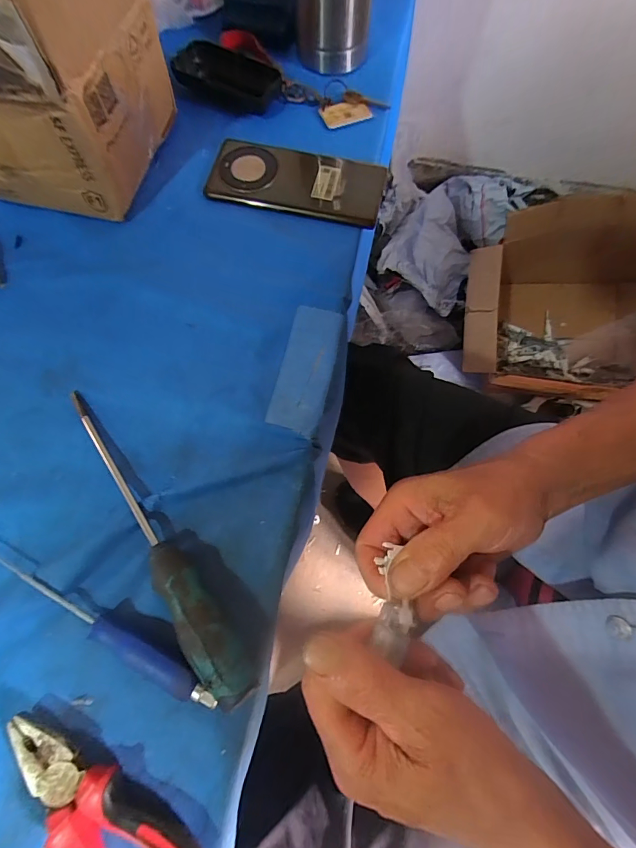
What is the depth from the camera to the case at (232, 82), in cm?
43.5
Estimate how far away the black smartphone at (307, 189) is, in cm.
39.8
